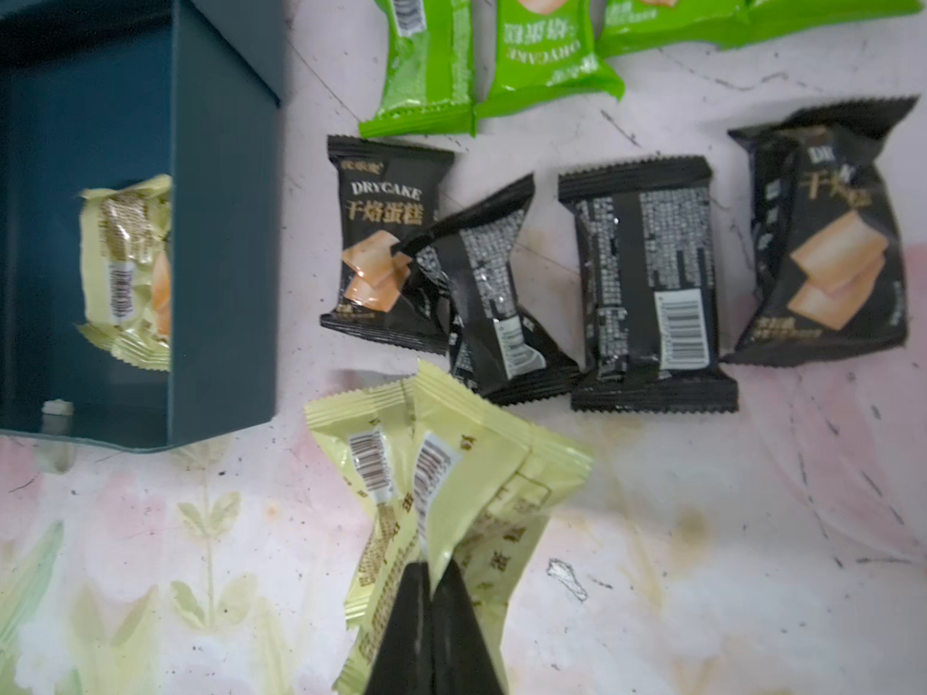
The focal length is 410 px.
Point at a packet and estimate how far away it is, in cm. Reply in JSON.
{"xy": [638, 206], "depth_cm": 14.6}
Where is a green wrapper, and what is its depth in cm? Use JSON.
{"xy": [549, 64], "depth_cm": 15.0}
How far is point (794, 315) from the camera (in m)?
0.124
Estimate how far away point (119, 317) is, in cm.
18.9
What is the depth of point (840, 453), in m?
0.140
